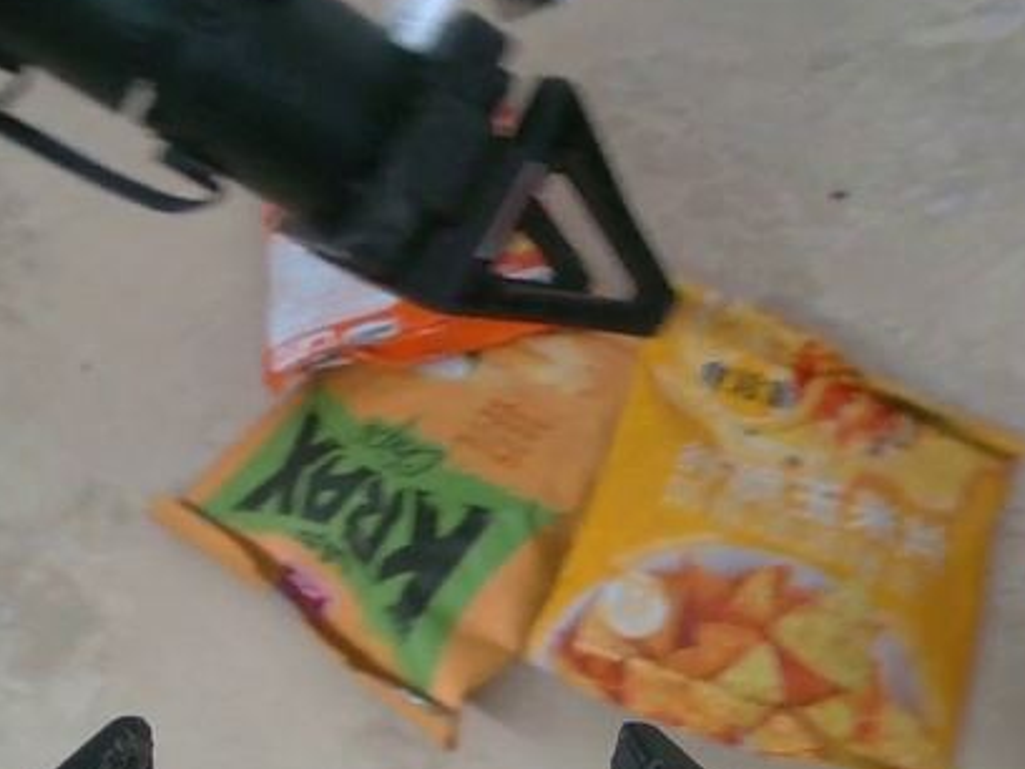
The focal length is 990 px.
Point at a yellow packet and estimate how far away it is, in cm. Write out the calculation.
Position in the image: (775, 571)
Opposite edges: (604, 475), (977, 619)
Size in the image = √((977 − 604)² + (619 − 475)²) = 400 px
Real size ≈ 12.4 cm
Distance from the camera = focal length × real size / size in the image = 990 × 12.4 / 400 = 30.7 cm
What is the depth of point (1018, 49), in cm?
43.7
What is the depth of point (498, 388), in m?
0.364
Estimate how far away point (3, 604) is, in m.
0.410
